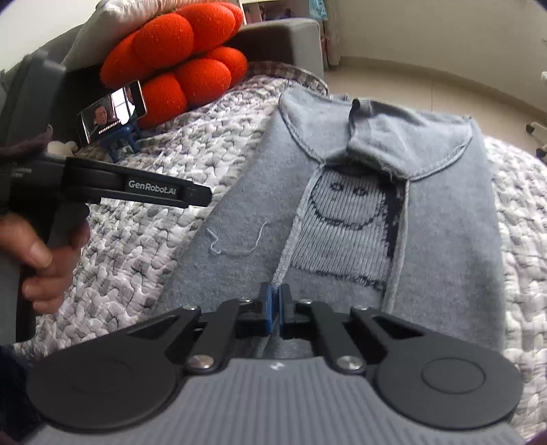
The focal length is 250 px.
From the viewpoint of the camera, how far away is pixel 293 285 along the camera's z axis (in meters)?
0.177

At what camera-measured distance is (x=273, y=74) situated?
0.562 m

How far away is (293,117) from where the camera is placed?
1.035ft

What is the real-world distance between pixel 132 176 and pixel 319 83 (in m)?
0.576

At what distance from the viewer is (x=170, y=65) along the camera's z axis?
1.399ft

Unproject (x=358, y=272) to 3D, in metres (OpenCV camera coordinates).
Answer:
(0.060, 0.033, 0.173)

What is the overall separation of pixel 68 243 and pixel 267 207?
0.543ft

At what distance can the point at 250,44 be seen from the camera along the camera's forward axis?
1.775 ft

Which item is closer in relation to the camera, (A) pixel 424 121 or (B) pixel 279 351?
(B) pixel 279 351

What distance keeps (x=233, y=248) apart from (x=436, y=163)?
0.732ft

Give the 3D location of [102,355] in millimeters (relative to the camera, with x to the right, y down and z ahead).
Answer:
(-48, 36, 52)

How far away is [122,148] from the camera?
1.437ft

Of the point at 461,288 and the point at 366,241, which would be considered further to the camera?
the point at 366,241

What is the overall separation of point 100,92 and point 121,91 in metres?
0.297

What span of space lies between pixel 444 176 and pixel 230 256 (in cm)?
21.9

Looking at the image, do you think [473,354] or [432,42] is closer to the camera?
[473,354]

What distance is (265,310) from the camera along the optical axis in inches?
4.05

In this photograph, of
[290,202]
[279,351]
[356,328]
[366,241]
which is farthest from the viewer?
[290,202]

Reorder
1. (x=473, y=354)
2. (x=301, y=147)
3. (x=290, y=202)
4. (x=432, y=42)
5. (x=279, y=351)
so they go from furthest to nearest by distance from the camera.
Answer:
(x=432, y=42) > (x=301, y=147) > (x=290, y=202) > (x=279, y=351) > (x=473, y=354)

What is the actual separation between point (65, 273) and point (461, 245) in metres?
0.293

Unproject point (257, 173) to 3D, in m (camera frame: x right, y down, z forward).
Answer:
(-0.017, -0.053, 0.249)

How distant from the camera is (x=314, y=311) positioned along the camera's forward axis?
0.093 meters

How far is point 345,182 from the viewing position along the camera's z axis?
23.5 cm
